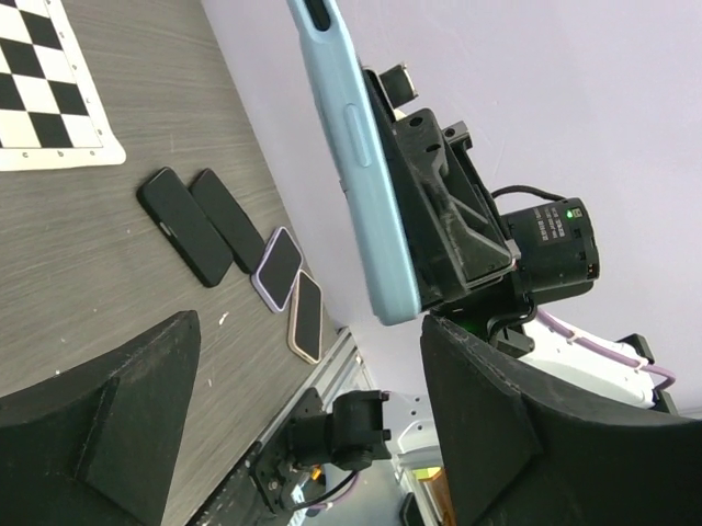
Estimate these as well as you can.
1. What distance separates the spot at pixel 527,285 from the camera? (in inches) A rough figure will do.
The estimated depth of the spot at pixel 527,285 from the camera is 13 in.
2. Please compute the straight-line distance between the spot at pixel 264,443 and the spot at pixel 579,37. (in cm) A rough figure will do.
As the crow flies, the spot at pixel 264,443 to the spot at pixel 579,37 is 70 cm.
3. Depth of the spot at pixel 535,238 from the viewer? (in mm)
The estimated depth of the spot at pixel 535,238 from the camera is 308 mm.
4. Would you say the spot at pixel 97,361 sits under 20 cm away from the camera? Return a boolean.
true
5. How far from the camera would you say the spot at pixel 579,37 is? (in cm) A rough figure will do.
The range from the camera to the spot at pixel 579,37 is 69 cm.
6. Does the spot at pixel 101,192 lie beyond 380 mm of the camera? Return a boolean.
true
